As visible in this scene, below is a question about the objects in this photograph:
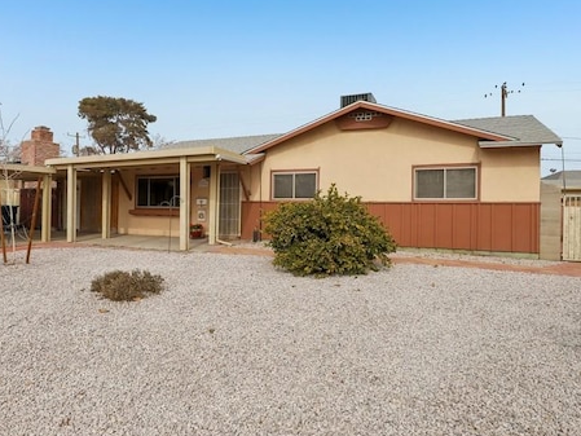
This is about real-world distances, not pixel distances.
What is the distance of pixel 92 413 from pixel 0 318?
3.13 meters

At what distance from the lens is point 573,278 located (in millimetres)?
8412

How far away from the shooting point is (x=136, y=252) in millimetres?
10662

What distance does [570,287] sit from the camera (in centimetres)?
755

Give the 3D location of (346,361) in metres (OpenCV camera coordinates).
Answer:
(0.54, 1.43, 4.06)

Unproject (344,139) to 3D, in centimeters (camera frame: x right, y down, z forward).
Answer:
(166, -248, 1261)

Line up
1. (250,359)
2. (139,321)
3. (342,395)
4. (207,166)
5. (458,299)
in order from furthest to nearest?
(207,166) → (458,299) → (139,321) → (250,359) → (342,395)

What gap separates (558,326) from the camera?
5.35 m

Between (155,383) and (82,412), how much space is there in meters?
0.66

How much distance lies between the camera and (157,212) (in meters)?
14.9

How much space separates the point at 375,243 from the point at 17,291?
6633 mm

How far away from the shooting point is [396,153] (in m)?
12.1

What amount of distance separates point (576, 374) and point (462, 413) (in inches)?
59.4

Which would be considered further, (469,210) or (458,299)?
(469,210)

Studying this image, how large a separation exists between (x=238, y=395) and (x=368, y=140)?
10.2m

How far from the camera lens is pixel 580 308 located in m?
6.22

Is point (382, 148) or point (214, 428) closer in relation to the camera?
point (214, 428)

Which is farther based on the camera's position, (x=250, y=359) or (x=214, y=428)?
(x=250, y=359)

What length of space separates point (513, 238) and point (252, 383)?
9822mm

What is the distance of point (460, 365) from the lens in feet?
13.3

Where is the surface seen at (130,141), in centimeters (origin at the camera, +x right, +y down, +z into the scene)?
(-1585, -753, 3767)

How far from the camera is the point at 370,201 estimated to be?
12344mm

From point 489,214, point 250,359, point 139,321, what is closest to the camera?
point 250,359
